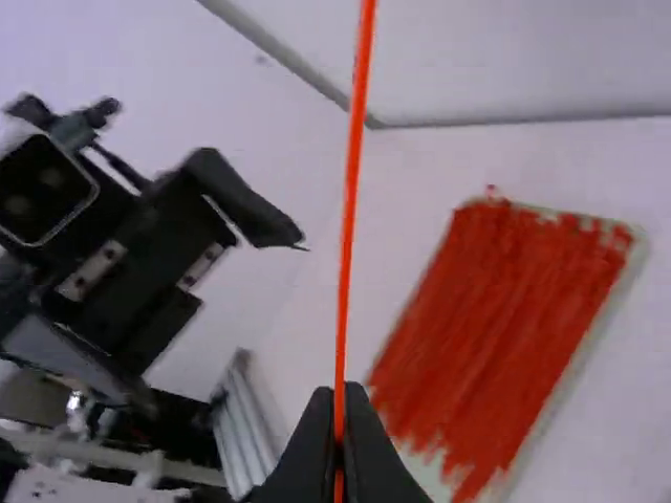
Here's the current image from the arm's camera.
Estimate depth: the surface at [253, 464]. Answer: 72.4 cm
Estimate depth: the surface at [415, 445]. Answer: 51.0 cm
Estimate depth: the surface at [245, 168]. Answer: 90.1 cm
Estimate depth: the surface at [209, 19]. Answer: 80.2 cm
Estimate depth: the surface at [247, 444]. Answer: 76.5 cm
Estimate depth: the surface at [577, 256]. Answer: 43.8 cm
